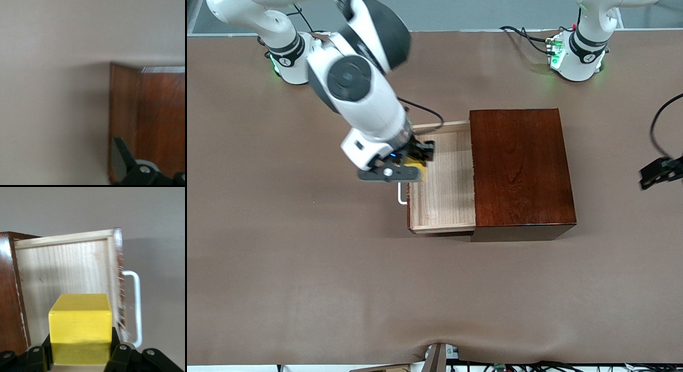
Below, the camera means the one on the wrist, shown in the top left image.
**Question:** Please estimate how far the box near (180, 122) lies ahead of the gripper tips along its pointing axis. (Unit: m) Format: JSON
**Answer:** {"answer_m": 0.169}

**Question:** What's the lateral misalignment of the box near (180, 122) relative to the jaws? (Unit: m) Format: JSON Positive means right.
**Answer:** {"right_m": 0.209}

